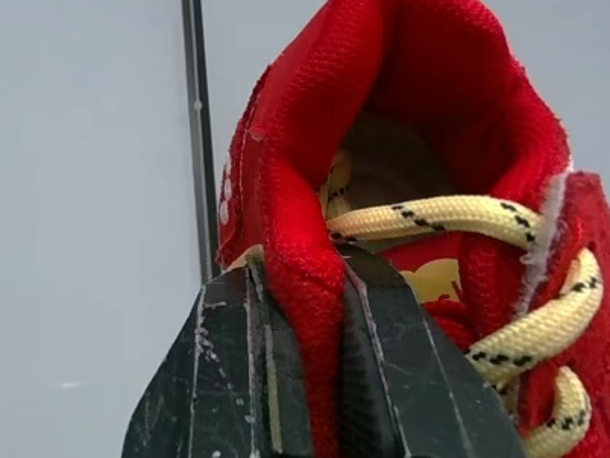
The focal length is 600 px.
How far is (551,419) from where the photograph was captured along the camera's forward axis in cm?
8.1

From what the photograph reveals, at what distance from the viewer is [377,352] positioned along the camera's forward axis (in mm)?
68

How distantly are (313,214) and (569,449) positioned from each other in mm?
46

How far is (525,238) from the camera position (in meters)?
0.088

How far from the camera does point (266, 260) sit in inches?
3.23

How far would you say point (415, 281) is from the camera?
100mm

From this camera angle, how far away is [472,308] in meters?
0.089

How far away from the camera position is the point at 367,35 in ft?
0.284

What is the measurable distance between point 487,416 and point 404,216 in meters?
0.037

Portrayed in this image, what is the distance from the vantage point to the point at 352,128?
0.351ft

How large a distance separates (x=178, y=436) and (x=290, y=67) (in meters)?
0.056

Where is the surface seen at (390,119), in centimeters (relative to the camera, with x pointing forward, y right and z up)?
(10.7, 1.5, 1.9)

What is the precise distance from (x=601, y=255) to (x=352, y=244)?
0.035 meters

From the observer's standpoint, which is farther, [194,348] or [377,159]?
[377,159]

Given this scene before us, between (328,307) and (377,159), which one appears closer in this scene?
(328,307)

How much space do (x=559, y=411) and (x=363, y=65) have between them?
0.054 meters

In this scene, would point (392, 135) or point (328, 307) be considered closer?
point (328, 307)

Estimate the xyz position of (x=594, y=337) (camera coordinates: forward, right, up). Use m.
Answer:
(0.084, 0.039, -0.015)

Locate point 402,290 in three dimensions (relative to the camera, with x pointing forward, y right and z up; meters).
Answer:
(0.080, 0.013, -0.008)

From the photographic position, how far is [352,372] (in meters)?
0.071

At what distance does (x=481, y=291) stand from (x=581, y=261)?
14 millimetres
